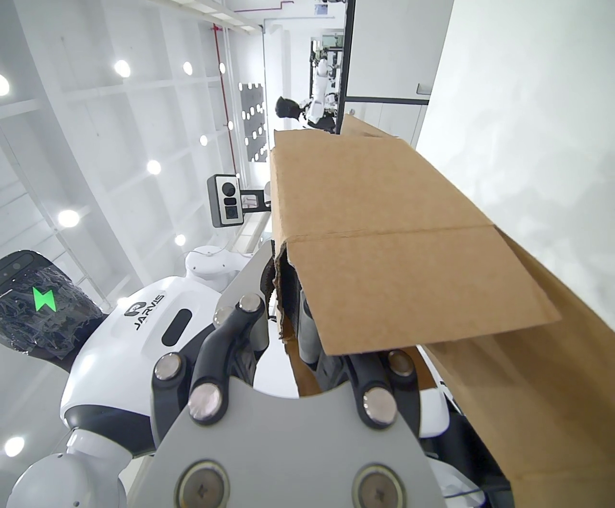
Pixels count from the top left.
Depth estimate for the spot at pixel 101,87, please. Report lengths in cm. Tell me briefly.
Around 310 cm.
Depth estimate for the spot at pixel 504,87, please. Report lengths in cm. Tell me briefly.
Around 30 cm.
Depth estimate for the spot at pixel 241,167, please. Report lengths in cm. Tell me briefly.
Around 803 cm.
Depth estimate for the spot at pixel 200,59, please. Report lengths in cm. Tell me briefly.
Around 544 cm.
